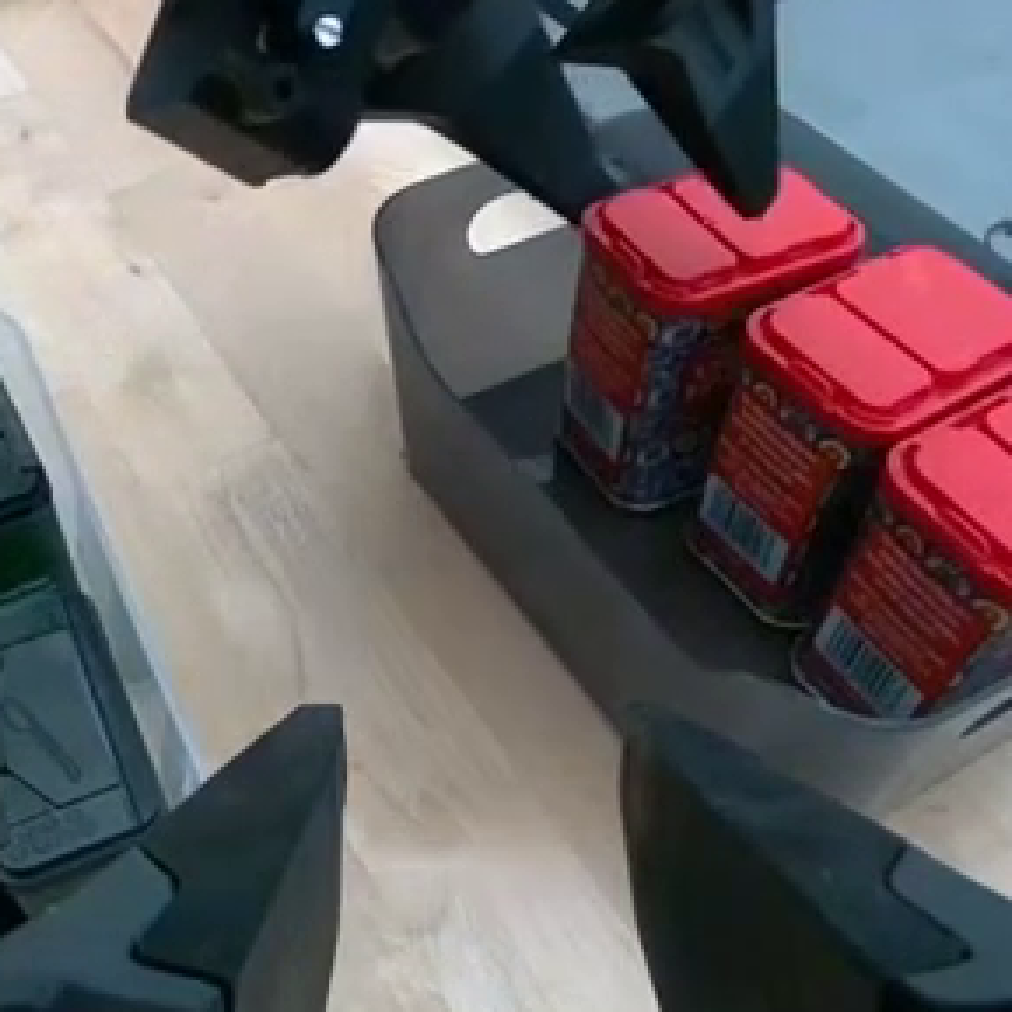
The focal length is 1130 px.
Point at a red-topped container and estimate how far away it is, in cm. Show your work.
Location: (908, 337)
Endpoints: (700, 558), (963, 267)
Size in the image = √((963 − 700)² + (558 − 267)²) = 392 px
Actual size ≈ 10.0 cm
Distance from the camera = focal length × actual size ÷ size in the image = 1130 × 10.0 ÷ 392 = 28.8 cm
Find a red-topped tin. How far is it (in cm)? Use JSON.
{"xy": [691, 264], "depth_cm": 28.7}
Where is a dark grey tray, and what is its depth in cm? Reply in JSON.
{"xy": [660, 639], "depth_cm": 25.3}
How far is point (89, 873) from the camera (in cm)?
19.1
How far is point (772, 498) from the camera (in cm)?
28.8
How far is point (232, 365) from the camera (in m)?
0.391
